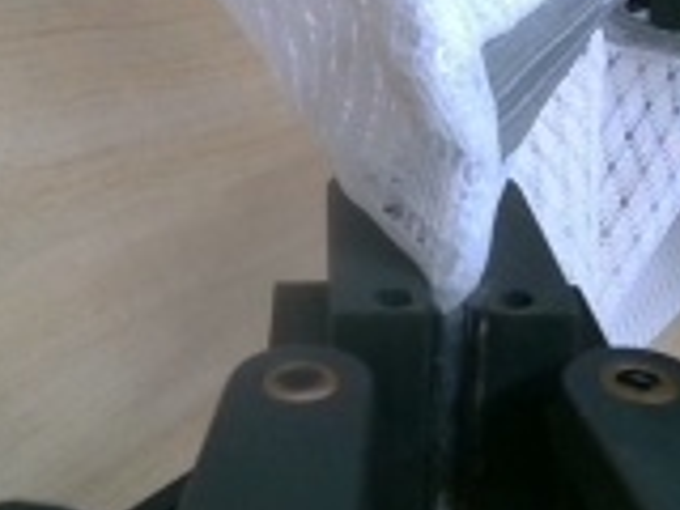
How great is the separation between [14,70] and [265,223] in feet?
0.16

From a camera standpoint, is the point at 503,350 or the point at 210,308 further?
the point at 210,308

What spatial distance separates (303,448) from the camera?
0.07m

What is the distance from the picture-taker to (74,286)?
0.12 meters

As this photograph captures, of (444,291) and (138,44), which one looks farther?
(138,44)

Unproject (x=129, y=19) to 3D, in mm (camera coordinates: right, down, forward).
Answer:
(-33, -37, 140)

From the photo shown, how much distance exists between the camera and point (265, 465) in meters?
0.06

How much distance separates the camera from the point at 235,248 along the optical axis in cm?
14.9

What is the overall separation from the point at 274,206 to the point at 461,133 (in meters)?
0.07

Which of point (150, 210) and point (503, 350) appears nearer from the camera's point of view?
point (503, 350)

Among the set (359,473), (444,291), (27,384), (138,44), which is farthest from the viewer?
(138,44)

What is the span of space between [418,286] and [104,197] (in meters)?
0.06

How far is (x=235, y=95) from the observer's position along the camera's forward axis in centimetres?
15.5

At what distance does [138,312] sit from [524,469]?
0.223 feet

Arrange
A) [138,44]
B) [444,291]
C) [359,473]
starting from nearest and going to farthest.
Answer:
[359,473]
[444,291]
[138,44]

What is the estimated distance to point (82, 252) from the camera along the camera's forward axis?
127 mm

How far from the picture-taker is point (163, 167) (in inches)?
5.53

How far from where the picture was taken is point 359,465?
0.210ft

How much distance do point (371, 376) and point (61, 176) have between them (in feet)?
0.23

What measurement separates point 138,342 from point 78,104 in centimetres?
3.5

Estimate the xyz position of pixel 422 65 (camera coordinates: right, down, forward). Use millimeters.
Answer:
(8, -19, 89)

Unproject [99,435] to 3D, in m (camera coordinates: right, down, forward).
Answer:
(-0.032, 0.024, 0.124)

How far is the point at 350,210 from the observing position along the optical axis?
3.93 inches
